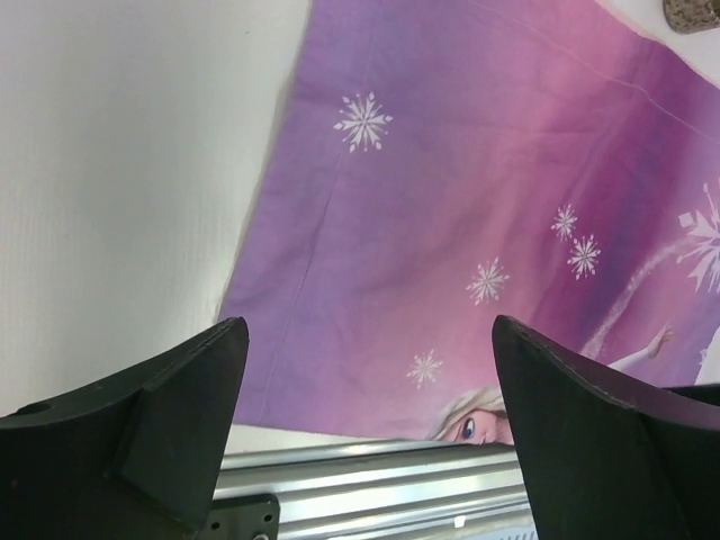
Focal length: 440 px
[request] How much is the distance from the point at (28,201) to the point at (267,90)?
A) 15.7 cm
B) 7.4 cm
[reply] A)
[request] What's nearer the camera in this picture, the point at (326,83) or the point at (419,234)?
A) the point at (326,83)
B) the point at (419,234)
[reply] A)
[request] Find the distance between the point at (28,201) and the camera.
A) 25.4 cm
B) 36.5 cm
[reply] A)
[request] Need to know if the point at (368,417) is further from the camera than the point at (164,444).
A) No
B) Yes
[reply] B)
